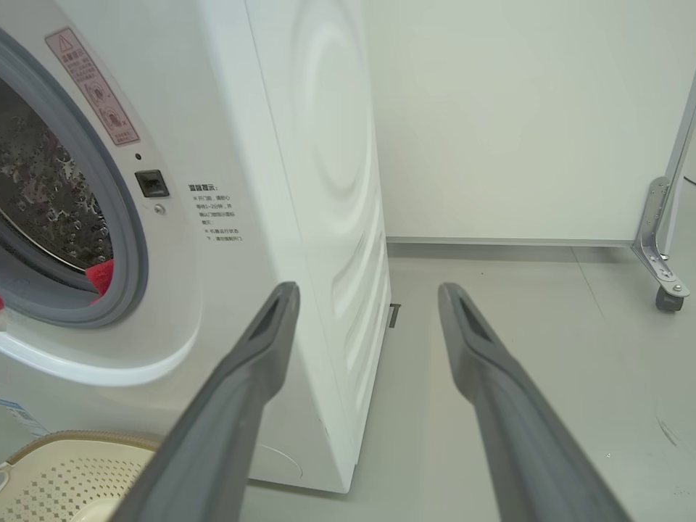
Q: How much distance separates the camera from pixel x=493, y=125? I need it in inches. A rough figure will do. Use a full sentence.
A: Pixel x=493, y=125 sits 31 in from the camera.
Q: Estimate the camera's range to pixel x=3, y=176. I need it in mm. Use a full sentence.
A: The range from the camera to pixel x=3, y=176 is 440 mm.
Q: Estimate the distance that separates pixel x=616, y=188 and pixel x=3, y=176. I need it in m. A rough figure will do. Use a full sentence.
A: In the real scene, pixel x=616, y=188 and pixel x=3, y=176 are separated by 1.09 m, point to point.
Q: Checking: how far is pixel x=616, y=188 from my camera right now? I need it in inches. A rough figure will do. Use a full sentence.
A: Pixel x=616, y=188 has a depth from the camera of 31 in.
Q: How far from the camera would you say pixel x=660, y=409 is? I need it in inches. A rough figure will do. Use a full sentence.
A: Pixel x=660, y=409 is at a depth of 21 in.
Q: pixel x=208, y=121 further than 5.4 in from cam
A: yes
